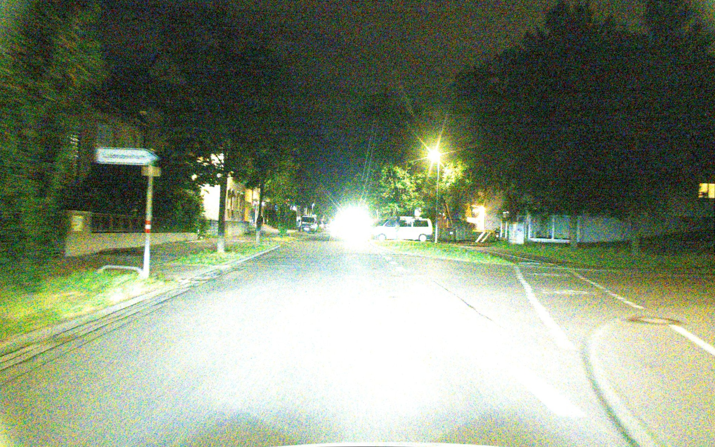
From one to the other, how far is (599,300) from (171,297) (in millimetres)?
8607

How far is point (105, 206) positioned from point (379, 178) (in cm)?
2684

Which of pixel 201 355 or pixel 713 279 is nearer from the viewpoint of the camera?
pixel 201 355

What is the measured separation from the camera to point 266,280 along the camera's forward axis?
15.4 m

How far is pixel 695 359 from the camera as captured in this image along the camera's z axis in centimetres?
673

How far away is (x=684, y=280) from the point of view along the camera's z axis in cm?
1712

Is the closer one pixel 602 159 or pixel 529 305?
pixel 529 305

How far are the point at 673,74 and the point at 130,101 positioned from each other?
20035 mm

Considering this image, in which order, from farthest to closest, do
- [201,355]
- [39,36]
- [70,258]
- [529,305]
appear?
[70,258], [529,305], [39,36], [201,355]

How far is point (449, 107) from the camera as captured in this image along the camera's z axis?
4350cm

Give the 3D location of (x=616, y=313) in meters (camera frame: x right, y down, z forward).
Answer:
(4.34, 1.53, 10.29)

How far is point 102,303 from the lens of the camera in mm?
9837

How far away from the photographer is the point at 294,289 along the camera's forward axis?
13351 millimetres

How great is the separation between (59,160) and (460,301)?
293 inches

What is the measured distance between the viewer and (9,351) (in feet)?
22.0

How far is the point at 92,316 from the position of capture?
29.5 feet

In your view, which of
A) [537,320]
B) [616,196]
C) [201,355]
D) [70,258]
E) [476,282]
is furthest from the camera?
[616,196]

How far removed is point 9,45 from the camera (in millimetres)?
8174

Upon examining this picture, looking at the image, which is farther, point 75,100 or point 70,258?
point 70,258

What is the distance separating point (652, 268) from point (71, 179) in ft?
61.0

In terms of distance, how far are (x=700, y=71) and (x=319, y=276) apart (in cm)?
1752

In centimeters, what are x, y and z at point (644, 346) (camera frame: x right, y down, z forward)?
(350, 150, 748)

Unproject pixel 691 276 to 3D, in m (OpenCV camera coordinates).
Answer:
(10.06, 1.65, 18.43)
